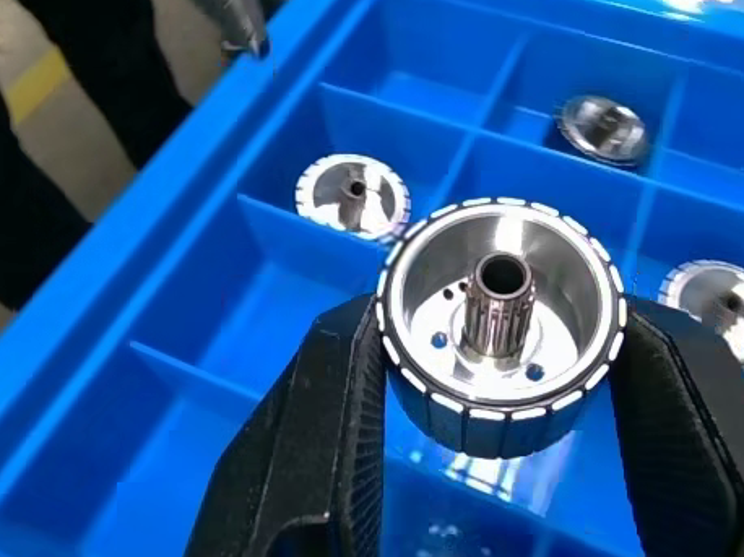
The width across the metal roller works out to 3.3 cm.
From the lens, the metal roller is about 8.6 cm away.
